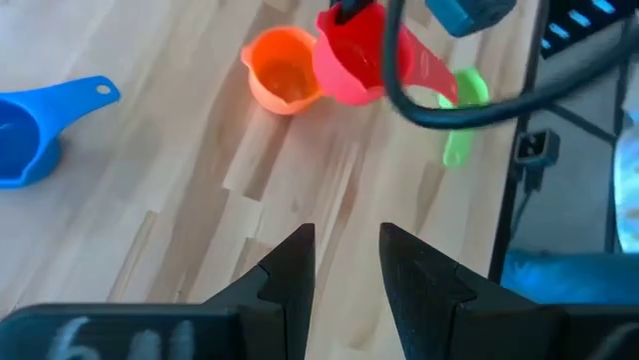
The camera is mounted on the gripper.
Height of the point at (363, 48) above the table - 0.12 m
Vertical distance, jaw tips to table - 0.25 m
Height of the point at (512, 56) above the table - 0.00 m
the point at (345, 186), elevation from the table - 0.00 m
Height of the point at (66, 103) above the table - 0.05 m
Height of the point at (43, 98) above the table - 0.05 m
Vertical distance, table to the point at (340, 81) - 0.14 m
